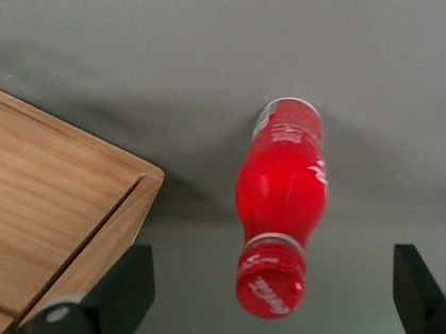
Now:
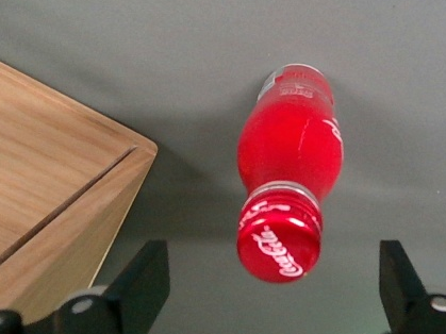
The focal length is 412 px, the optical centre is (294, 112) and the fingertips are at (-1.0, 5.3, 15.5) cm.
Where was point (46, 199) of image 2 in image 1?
[70, 235]
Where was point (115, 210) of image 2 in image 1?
[129, 235]
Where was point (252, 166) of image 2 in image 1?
[248, 213]
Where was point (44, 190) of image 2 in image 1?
[68, 227]
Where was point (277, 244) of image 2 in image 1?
[268, 290]
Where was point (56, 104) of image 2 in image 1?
[72, 139]
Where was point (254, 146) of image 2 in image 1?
[249, 194]
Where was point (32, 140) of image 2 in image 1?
[54, 179]
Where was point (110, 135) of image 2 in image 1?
[121, 166]
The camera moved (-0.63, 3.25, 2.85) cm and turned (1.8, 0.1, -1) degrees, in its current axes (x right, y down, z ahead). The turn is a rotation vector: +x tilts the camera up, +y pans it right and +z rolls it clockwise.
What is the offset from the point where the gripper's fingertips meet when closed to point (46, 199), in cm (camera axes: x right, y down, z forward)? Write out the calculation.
Same point in image 1: (70, 235)
Lens distortion: small
Corrected for the turn = (70, 235) rotated by (-1.8, -0.1, 1) degrees = (65, 245)
Shift in y = 245 - 199 = 46 px
Pixels from centre = 245 - 112 = 133 px
Depth = (focal length × move down - pixels from centre × move ahead) / shift = (412 × 3.25 - 133 × 2.85) / 46 = (1339 - 379.05) / 46 = 959.95 / 46 = 20.9 cm
Right of the camera ≈ -12.8 cm
Down from the camera ≈ 4.5 cm
Offset = (right, down, depth) - fingertips = (-12.8, 4.5, 20.9) - (-1.0, 5.3, 15.5) = (-11.8, -0.8, 5.4) cm
Is that point where the fingertips would close? no
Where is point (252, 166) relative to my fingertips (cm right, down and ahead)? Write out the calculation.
Same point in image 1: (248, 213)
Lens distortion: small
Corrected for the turn = (248, 213) rotated by (-1.8, -0.1, 1) degrees = (245, 226)
Shift in y = 226 - 166 = 60 px
Pixels from centre = 226 - 112 = 114 px
Depth = (focal length × move down - pixels from centre × move ahead) / shift = (412 × 3.25 - 114 × 2.85) / 60 = (1339 - 324.9) / 60 = 1014.1 / 60 = 16.9 cm
Right of the camera = (x - centre x) × depth / focal length = (252 - 294) × 16.9 / 412 = -1.7 cm
Down from the camera = (y - centre y) × depth / focal length = (166 - 112) × 16.9 / 412 = 2.2 cm
Offset = (right, down, depth) - fingertips = (-1.7, 2.2, 16.9) - (-1.0, 5.3, 15.5) = (-0.7, -3.1, 1.4) cm
Is that point where the fingertips would close? no
